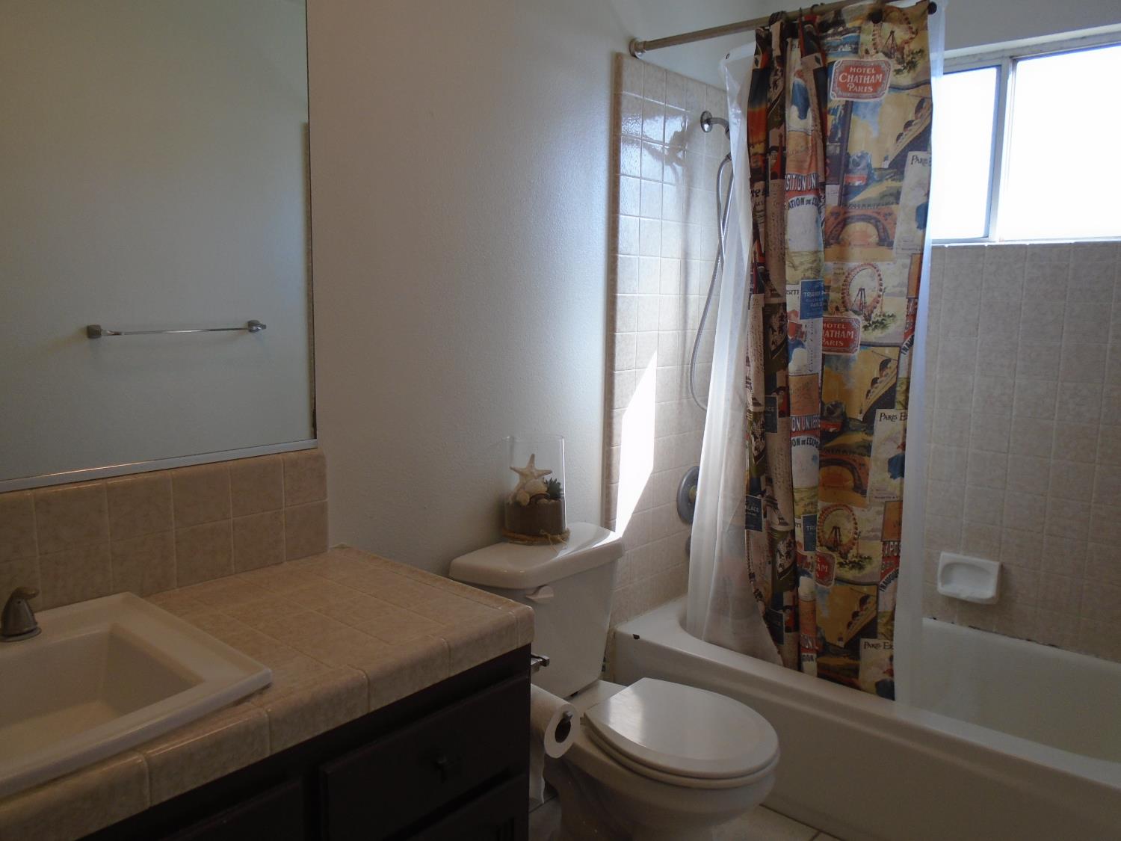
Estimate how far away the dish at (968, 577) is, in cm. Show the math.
Edges: (936, 573), (1000, 585)
Physical size ≈ 19.7 cm
Size in pixels = √((1000 − 936)² + (585 − 573)²) = 65 px
Focal length ≈ 840 px
Depth = focal length × physical size ÷ size in pixels = 840 × 19.7 ÷ 65 = 254.6 cm
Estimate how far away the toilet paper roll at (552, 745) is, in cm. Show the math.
Edges: (534, 684), (532, 808)
Physical size ≈ 23.0 cm
Size in pixels = √((534 − 532)² + (808 − 684)²) = 124 px
Depth = focal length × physical size ÷ size in pixels = 840 × 23.0 ÷ 124 = 155.8 cm
